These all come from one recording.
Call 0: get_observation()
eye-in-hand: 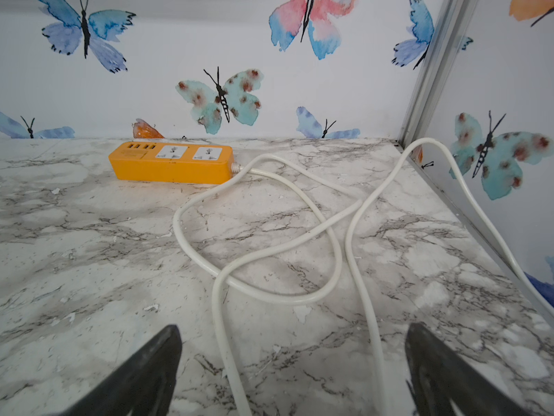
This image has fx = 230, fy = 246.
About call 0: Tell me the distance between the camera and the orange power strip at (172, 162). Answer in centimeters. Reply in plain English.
Measured from the camera, the orange power strip at (172, 162) is 31.4 cm away.
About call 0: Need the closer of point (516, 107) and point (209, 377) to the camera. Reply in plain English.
The nearer to the camera, of point (516, 107) and point (209, 377), is point (209, 377).
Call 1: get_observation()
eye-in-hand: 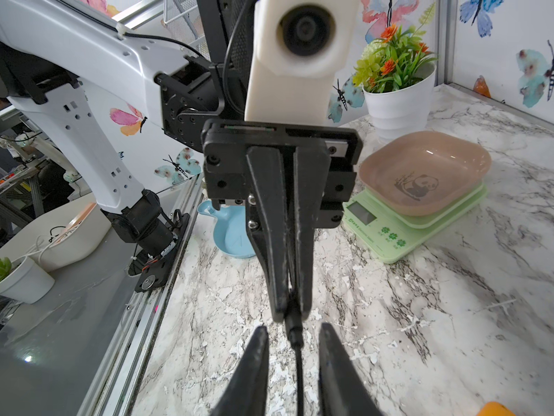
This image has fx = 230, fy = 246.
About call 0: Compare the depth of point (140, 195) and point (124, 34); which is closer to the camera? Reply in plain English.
Weighing point (140, 195) against point (124, 34) for camera distance, the nearer is point (140, 195).
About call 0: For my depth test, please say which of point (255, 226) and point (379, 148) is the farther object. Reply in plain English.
Between point (255, 226) and point (379, 148), the one lying at greater depth is point (379, 148).
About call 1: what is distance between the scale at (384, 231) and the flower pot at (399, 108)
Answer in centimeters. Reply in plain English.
Between the scale at (384, 231) and the flower pot at (399, 108), the distance is 22.8 cm.
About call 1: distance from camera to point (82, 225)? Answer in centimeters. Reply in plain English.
The camera is separated from point (82, 225) by 66.5 cm.
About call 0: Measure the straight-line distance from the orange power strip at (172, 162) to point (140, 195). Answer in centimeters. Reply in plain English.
Measured in 3D, the distance from the orange power strip at (172, 162) to point (140, 195) is 5.7 cm.
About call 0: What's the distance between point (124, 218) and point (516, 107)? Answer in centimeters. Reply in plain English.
Point (124, 218) and point (516, 107) are 51.7 cm apart.
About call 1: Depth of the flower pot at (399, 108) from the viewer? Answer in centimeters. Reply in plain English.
The z-distance from the camera to the flower pot at (399, 108) is 41.3 cm.
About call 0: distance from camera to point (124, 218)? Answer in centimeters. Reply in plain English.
Relative to the camera, point (124, 218) sits at a depth of 28.0 cm.
